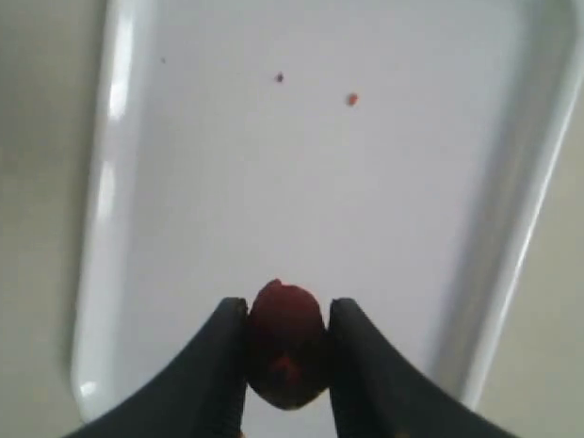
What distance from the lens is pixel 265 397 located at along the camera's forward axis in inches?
4.44

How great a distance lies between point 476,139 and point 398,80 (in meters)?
0.038

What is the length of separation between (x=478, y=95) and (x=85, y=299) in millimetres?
213

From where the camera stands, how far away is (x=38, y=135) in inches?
9.68

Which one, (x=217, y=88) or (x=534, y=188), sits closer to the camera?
(x=534, y=188)

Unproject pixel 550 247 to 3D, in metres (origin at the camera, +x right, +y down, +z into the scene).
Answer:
(0.097, 0.011, 0.177)

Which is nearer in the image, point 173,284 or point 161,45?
point 161,45

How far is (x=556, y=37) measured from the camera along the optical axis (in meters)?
0.163

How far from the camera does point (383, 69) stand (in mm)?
184

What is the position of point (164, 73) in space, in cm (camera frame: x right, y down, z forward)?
(-5.9, -6.8, 21.5)

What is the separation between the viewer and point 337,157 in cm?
19.6

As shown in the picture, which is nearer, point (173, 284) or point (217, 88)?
point (217, 88)

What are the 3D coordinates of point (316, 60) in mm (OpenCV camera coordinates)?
(10, -66, 192)

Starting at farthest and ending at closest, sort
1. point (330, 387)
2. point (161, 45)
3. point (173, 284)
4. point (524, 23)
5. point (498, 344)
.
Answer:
point (173, 284)
point (161, 45)
point (498, 344)
point (524, 23)
point (330, 387)

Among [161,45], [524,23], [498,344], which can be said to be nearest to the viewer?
[524,23]

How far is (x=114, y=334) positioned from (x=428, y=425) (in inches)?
8.59

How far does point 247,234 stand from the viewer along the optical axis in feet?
0.708

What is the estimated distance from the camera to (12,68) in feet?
0.797

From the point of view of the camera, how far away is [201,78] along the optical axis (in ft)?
0.686

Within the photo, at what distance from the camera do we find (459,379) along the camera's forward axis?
0.636ft

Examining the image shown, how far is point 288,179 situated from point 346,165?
2.6 cm

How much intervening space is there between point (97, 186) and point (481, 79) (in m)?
0.182

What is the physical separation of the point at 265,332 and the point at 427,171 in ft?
0.348
